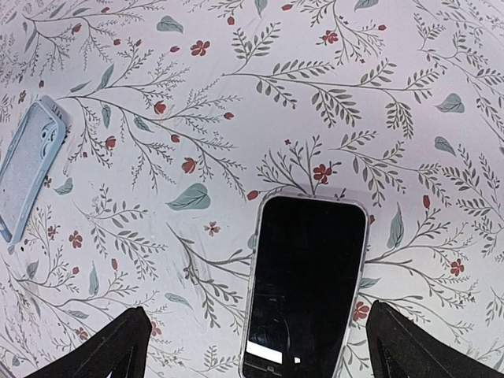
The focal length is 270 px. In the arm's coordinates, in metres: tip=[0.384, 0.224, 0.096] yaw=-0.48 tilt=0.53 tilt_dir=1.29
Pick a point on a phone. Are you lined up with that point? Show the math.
Phone: pixel (307, 271)
Where the gripper would land: (269, 274)
Offset right in the picture ≈ 0.025 m
Offset up in the picture ≈ 0.002 m
Picture right, in the arm's axes = (cos(yaw), sin(yaw)) = (cos(-0.48), sin(-0.48)) = (0.887, -0.462)
Picture up, in the arm's axes = (-sin(yaw), cos(yaw)) = (0.462, 0.887)
Move = offset right · picture right + offset up · picture up = 0.025 · (0.887, -0.462) + 0.002 · (0.462, 0.887) = (0.023, -0.010) m
Target = tip + move = (0.384, 0.224) + (0.023, -0.010) = (0.407, 0.214) m
Distance to move = √(0.023² + (-0.010)²) = 0.025 m
Lined up (within 0.02 m)? 0.025 ≥ 0.02, so no
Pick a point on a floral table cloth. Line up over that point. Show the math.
Floral table cloth: pixel (207, 106)
Where the gripper would land: (269, 274)
Offset right in the picture ≈ -0.045 m
Offset up in the picture ≈ 0.121 m
Picture right, in the arm's axes = (cos(yaw), sin(yaw)) = (cos(-0.48), sin(-0.48)) = (0.887, -0.462)
Picture up, in the arm's axes = (-sin(yaw), cos(yaw)) = (0.462, 0.887)
Move = offset right · picture right + offset up · picture up = -0.045 · (0.887, -0.462) + 0.121 · (0.462, 0.887) = (0.016, 0.128) m
Target = tip + move = (0.384, 0.224) + (0.016, 0.128) = (0.400, 0.352) m
Distance to move = √(0.016² + 0.128²) = 0.129 m
Lined up to begin with (within 0.02 m)? 0.129 ≥ 0.02, so no
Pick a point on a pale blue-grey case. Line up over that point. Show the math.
Pale blue-grey case: pixel (39, 135)
Where the gripper would land: (269, 274)
Offset right in the picture ≈ -0.230 m
Offset up in the picture ≈ 0.118 m
Picture right, in the arm's axes = (cos(yaw), sin(yaw)) = (cos(-0.48), sin(-0.48)) = (0.887, -0.462)
Picture up, in the arm's axes = (-sin(yaw), cos(yaw)) = (0.462, 0.887)
Move = offset right · picture right + offset up · picture up = -0.230 · (0.887, -0.462) + 0.118 · (0.462, 0.887) = (-0.149, 0.211) m
Target = tip + move = (0.384, 0.224) + (-0.149, 0.211) = (0.235, 0.435) m
Distance to move = √((-0.149)² + 0.211²) = 0.258 m
Lined up to begin with (within 0.02 m)? 0.258 ≥ 0.02, so no
